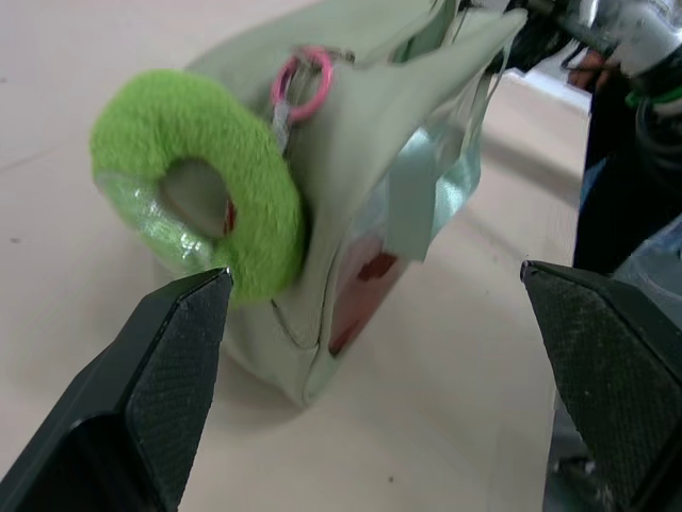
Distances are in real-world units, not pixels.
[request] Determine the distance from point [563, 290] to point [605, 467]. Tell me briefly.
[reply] Close to 33 mm.
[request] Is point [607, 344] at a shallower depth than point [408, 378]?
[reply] yes
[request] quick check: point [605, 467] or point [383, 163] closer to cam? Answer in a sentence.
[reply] The closer one is point [605, 467].
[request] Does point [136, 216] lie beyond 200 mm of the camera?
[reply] no
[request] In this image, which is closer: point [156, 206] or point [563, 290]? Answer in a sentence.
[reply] It's point [563, 290].
